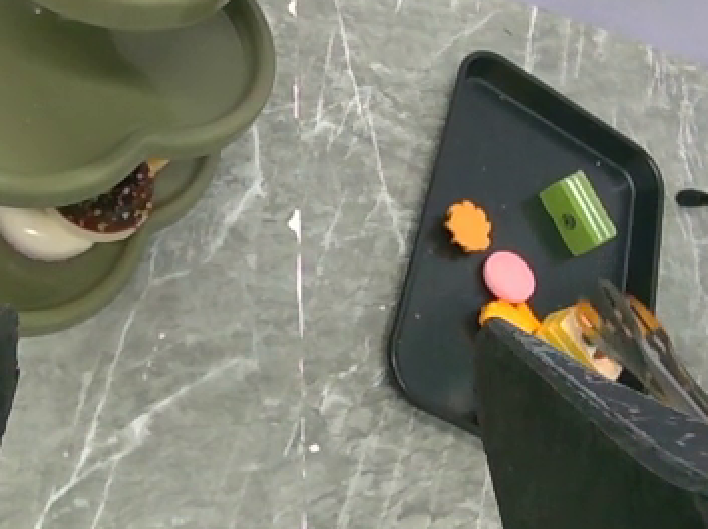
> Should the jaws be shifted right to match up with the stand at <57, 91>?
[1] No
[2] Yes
1
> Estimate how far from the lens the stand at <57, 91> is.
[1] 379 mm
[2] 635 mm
1
